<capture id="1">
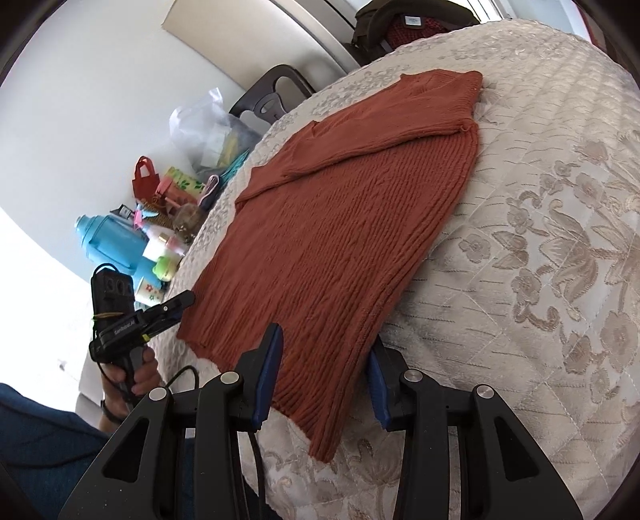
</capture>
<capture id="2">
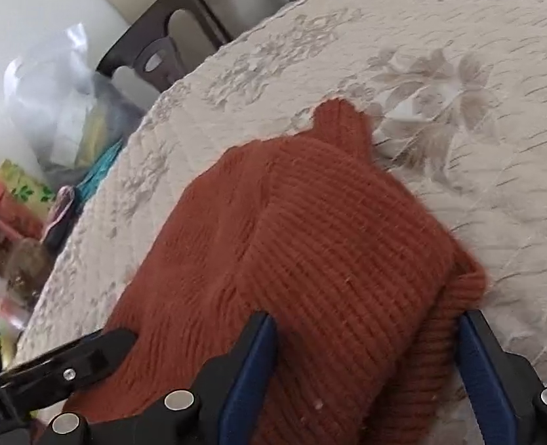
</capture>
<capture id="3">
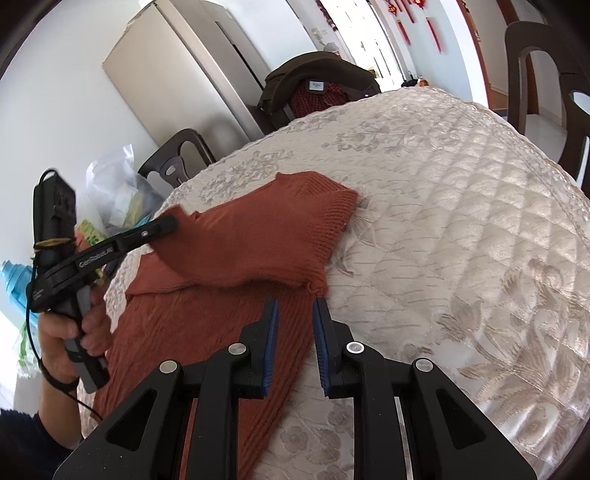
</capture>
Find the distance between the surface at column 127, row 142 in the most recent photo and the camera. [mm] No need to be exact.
914 mm
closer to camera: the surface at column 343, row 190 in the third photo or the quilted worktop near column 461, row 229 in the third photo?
the quilted worktop near column 461, row 229 in the third photo
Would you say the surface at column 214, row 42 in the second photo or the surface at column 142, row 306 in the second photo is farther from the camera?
the surface at column 214, row 42 in the second photo
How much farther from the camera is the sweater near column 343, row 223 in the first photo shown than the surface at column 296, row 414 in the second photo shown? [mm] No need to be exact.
68 mm
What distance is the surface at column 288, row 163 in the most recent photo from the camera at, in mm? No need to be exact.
355 mm
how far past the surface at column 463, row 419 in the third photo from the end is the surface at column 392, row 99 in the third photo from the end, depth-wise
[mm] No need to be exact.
168 mm
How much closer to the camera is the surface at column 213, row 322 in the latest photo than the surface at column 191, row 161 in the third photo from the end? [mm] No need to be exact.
674 mm
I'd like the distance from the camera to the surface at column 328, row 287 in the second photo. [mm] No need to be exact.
121 mm
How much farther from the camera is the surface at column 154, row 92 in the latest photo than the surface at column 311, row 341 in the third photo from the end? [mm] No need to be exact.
720 mm
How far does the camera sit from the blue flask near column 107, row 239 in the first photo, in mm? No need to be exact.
520 mm
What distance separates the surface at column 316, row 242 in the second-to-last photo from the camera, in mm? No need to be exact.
134 mm
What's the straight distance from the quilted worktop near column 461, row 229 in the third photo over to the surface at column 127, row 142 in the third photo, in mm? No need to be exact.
1434 mm
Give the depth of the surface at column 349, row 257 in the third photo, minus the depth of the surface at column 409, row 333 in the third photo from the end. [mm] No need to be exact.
62 mm
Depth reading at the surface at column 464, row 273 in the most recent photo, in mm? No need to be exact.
113 mm
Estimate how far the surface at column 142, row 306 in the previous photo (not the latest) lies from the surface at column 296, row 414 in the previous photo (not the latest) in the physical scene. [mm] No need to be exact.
118 mm
